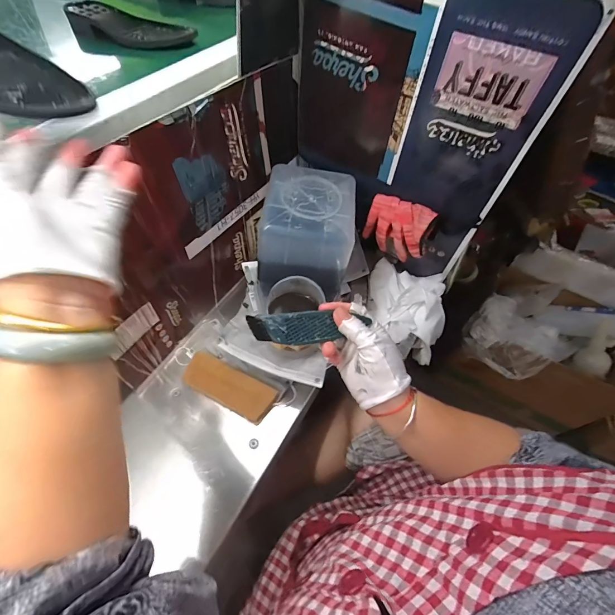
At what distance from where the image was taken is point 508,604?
8.16 inches

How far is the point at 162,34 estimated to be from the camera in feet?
1.534

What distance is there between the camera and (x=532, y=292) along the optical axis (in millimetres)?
1344

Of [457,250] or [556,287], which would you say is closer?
[457,250]

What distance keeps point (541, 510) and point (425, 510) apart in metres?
0.100

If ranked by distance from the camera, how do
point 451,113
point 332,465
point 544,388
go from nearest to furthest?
point 451,113
point 332,465
point 544,388

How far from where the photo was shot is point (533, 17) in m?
0.312

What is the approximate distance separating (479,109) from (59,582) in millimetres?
536

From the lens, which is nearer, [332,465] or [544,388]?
[332,465]

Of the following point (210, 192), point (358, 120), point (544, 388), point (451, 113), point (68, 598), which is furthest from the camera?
point (544, 388)

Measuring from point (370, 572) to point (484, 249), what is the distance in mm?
1455

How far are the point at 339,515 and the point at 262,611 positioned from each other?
0.497ft

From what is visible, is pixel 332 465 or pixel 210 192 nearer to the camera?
pixel 210 192

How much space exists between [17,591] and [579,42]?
568mm

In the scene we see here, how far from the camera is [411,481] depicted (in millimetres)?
518

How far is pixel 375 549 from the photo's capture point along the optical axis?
11.99 inches

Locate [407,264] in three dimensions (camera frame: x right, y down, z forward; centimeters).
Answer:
(18.9, -8.0, 62.4)

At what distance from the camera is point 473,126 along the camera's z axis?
1.314 feet

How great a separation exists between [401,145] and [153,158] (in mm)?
324

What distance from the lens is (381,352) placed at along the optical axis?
33.8 centimetres

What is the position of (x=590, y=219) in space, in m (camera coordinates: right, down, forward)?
(1.093, -0.341, 1.279)

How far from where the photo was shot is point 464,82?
37.0 centimetres

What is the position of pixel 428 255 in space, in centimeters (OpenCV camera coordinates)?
(21.6, -9.3, 59.0)
